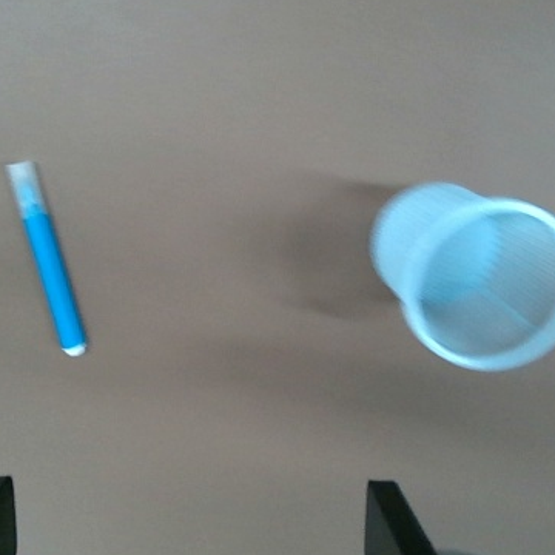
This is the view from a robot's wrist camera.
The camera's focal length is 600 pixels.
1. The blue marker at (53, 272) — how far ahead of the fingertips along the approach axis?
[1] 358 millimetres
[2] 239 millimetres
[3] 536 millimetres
2
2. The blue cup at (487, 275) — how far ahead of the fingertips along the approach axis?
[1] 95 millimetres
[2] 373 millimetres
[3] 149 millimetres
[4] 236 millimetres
4
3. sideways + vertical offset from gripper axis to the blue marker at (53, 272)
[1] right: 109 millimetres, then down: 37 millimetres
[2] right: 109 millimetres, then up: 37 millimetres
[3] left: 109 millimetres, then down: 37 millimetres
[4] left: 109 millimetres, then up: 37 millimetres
4
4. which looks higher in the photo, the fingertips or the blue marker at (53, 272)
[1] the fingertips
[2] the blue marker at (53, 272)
2
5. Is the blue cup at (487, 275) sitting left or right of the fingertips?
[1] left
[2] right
2
